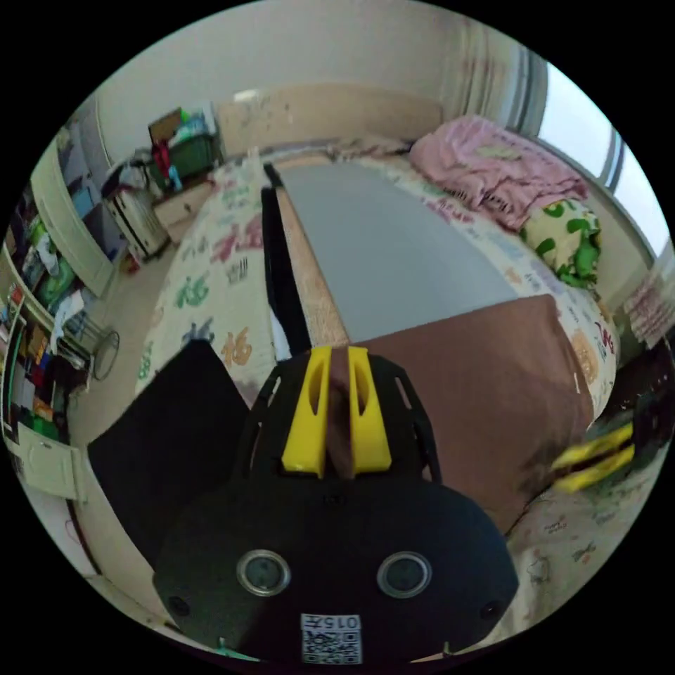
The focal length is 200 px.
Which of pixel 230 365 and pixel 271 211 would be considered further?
pixel 271 211

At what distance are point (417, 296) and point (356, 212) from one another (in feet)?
1.029

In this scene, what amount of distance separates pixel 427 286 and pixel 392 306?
89 mm

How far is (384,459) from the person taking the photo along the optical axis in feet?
0.202

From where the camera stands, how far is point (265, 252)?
1.196 feet

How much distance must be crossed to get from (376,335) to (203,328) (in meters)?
0.303

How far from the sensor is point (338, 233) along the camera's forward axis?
408mm

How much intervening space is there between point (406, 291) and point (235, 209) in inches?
24.66

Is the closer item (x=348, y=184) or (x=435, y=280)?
(x=435, y=280)

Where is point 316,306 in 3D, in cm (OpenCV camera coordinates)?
(-3.6, -6.1, 31.2)

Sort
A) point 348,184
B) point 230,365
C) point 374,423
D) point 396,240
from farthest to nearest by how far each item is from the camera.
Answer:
1. point 348,184
2. point 396,240
3. point 230,365
4. point 374,423

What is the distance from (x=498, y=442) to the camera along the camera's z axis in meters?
0.199

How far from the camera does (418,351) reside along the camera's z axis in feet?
0.859

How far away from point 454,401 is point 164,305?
59.8 centimetres

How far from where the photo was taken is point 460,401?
22.9 centimetres

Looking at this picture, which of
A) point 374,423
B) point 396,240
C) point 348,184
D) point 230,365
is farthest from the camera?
point 348,184

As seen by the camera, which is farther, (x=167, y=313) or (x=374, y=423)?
(x=167, y=313)

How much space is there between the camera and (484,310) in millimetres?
299

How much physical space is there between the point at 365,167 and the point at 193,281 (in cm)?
88.0

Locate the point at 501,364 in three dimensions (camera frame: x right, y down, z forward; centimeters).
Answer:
(25.7, 3.1, 25.0)

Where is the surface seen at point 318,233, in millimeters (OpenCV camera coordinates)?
(-47, -255, 408)

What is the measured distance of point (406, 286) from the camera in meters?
0.331

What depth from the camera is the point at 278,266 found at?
34.8 cm
